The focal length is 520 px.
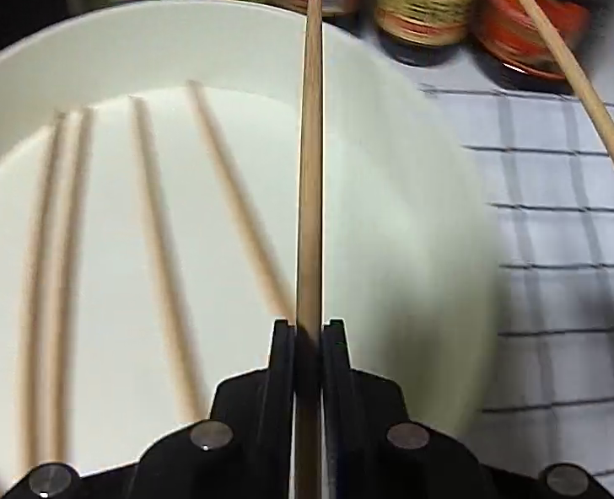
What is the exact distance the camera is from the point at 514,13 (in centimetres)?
28.1

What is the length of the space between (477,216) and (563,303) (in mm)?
106

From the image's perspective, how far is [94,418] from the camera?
7.88 inches

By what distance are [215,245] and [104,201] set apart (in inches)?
2.62

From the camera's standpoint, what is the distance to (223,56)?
10.74 inches

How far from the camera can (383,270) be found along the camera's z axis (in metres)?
0.238

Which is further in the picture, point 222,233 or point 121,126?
point 121,126

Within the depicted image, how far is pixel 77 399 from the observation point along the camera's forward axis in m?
0.204

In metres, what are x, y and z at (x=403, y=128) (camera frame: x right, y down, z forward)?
(0.045, -0.055, 0.231)

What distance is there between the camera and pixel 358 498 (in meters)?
0.070

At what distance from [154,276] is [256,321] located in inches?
2.07

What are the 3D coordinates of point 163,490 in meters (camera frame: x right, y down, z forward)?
(-0.020, 0.034, 0.064)

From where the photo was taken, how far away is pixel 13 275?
231 millimetres

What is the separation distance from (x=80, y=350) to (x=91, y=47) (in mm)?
165

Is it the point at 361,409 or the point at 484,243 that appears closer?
the point at 361,409

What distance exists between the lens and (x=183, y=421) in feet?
0.663

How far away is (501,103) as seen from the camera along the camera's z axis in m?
0.299

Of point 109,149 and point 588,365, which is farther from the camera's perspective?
point 109,149

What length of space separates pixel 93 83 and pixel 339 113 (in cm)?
14.5

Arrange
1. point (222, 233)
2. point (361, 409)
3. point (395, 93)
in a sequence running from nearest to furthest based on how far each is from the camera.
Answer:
point (361, 409) < point (395, 93) < point (222, 233)

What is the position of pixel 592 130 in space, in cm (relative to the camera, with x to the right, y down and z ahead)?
(18.7, -7.5, 29.5)

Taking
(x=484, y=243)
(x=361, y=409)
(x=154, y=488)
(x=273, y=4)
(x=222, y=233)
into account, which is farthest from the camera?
(x=273, y=4)

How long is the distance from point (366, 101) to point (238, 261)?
9.9 centimetres
